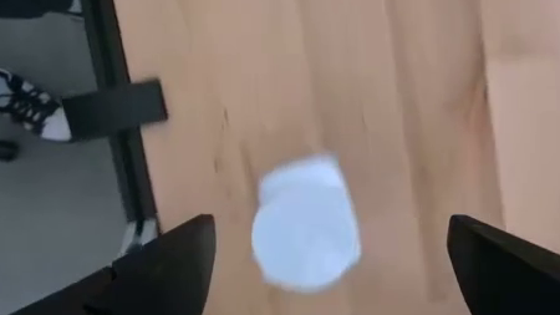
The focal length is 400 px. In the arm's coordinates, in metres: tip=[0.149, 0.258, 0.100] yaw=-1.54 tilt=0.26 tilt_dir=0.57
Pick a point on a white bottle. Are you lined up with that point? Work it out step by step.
White bottle: at (305, 230)
Where the gripper would land: (341, 197)
Error right in the picture ≈ -0.013 m
Error up in the picture ≈ -0.012 m
Picture right, in the arm's axes = (cos(yaw), sin(yaw)) = (cos(-1.54), sin(-1.54)) = (0.031, -1.000)
Picture up, in the arm's axes = (-sin(yaw), cos(yaw)) = (1.000, 0.031)
Move = error right × picture right + error up × picture up = -0.013 × (0.031, -1.000) + (-0.012) × (1.000, 0.031) = (-0.012, 0.013) m
Target = tip + move = (0.149, 0.258) + (-0.012, 0.013) = (0.137, 0.271) m
Length of the move = √((-0.012)² + 0.013²) = 0.018 m
Lined up (within 0.02 m)? 0.018 < 0.02, so yes
